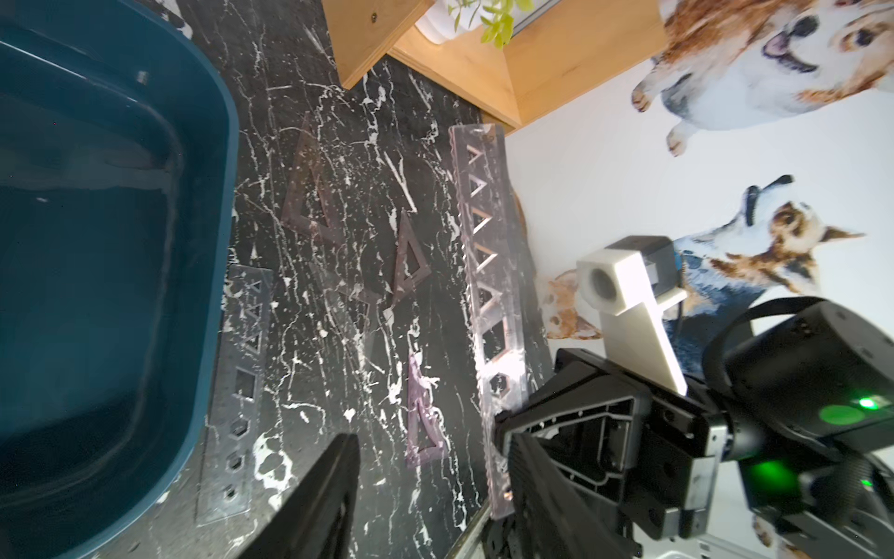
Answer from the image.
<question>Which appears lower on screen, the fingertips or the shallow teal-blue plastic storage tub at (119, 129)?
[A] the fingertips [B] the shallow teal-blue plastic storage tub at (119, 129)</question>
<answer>A</answer>
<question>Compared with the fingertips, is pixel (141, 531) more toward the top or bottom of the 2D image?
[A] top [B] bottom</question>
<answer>B</answer>
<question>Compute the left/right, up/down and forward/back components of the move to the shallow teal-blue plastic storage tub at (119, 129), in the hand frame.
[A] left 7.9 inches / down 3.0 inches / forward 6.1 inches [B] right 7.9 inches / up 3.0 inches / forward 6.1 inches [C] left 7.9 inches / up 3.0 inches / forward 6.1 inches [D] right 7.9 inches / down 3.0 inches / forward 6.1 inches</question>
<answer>C</answer>
